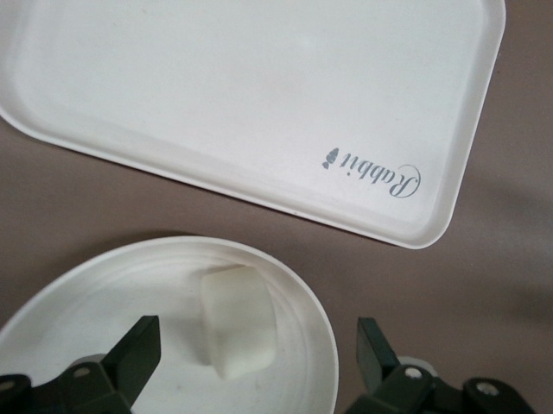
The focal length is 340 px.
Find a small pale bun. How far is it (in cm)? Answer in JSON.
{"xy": [238, 333], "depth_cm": 18.0}
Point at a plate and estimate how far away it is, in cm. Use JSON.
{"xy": [95, 328], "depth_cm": 18.7}
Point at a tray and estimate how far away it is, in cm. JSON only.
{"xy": [217, 103], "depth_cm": 19.9}
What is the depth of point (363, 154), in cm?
24.0
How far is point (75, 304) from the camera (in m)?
0.180
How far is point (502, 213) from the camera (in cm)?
30.4
